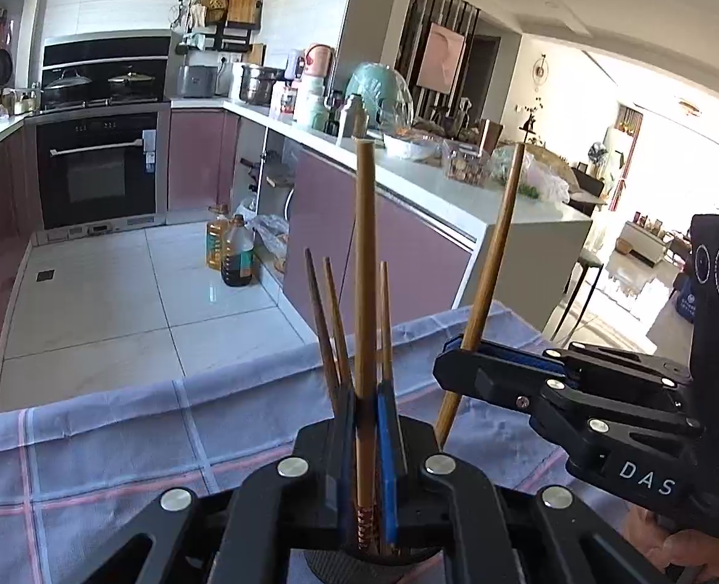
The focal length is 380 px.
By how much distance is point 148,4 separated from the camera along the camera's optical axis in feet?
5.51

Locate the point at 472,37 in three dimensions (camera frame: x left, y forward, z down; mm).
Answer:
(-1216, 3298, -2759)

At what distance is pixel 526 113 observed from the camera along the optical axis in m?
4.14

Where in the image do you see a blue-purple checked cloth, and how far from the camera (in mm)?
(82, 483), 217 mm

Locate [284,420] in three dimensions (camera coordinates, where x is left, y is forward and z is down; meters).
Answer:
(0.070, 0.334, 0.119)

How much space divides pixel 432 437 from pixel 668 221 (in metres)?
6.12

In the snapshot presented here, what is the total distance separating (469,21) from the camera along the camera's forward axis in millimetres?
3167

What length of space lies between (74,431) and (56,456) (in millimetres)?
31

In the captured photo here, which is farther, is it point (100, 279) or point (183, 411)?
point (100, 279)

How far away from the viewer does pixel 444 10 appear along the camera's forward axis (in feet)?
9.65

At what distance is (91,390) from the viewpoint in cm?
107.3

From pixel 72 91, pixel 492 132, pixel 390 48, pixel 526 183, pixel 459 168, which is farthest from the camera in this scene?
pixel 390 48

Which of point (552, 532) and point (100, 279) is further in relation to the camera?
point (100, 279)

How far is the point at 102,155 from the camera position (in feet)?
5.58

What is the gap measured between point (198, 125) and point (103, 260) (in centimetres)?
94.7

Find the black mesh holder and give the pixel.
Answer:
(359, 571)

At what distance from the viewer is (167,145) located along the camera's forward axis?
1906 mm

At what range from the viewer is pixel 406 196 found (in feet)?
2.89

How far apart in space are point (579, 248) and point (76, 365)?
6.047 feet
